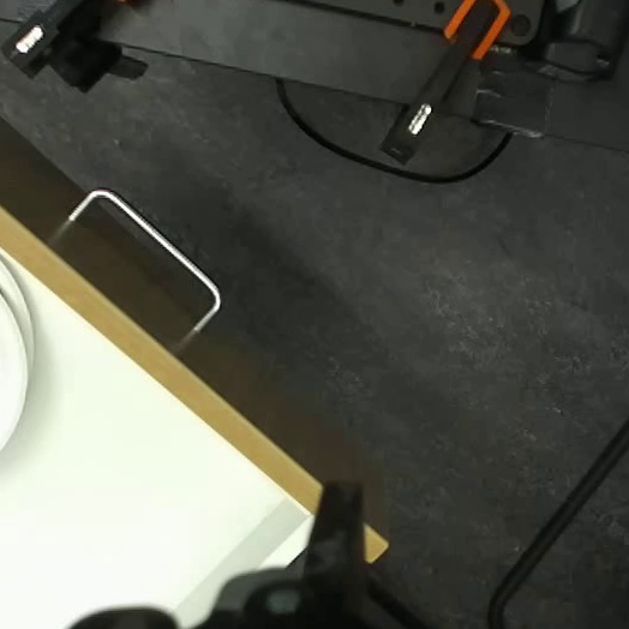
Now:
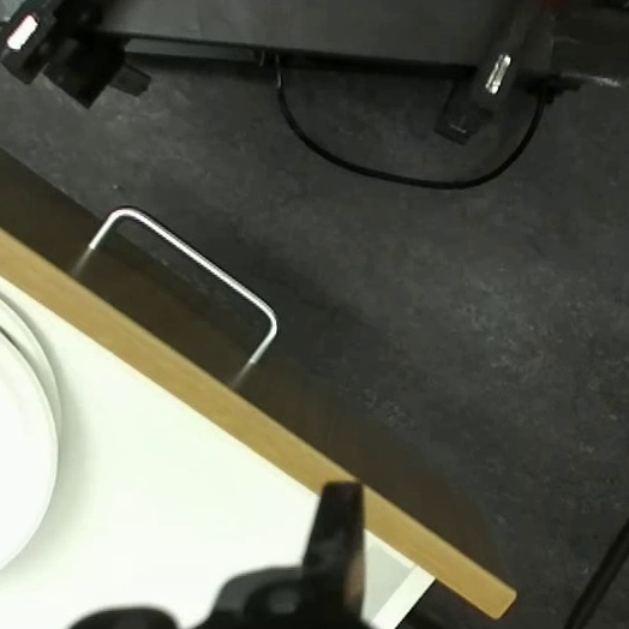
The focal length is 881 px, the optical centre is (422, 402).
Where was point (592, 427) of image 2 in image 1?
[536, 418]
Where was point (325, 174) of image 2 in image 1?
[314, 154]
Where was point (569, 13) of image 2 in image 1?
[492, 71]
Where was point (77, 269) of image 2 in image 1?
[54, 240]
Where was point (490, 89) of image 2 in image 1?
[412, 130]
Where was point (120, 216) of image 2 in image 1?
[98, 196]
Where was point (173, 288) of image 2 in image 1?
[138, 260]
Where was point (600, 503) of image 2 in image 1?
[536, 488]
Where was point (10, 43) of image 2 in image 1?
[18, 47]
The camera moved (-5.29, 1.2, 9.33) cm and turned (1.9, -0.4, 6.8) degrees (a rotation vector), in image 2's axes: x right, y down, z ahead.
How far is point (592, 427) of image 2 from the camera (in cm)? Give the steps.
In image 1: (536, 418)
Lens distortion: small
With the camera's turn undone = (536, 418) rotated by (-1.9, 0.4, -6.8) degrees = (545, 433)
Shift in x = 545 - 592 = -47 px
Pixels from centre = 545 - 422 = 123 px
Depth = (focal length * move right - pixels from centre * move ahead) / shift = (881 * (-5.29) - 123 * 9.33) / (-47) = (-4660.49 - 1147.59) / (-47) = -5808.08 / (-47) = 123.6 cm
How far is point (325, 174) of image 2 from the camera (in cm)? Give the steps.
In image 1: (314, 154)
Lens distortion: small
With the camera's turn undone = (314, 154) rotated by (-1.9, 0.4, -6.8) degrees = (295, 199)
Shift in x = 295 - 325 = -30 px
Pixels from centre = 295 - 422 = -127 px
Depth = (focal length * move right - pixels from centre * move ahead) / shift = (881 * (-5.29) - (-127) * 9.33) / (-30) = (-4660.49 - (-1184.91)) / (-30) = -3475.58 / (-30) = 115.9 cm
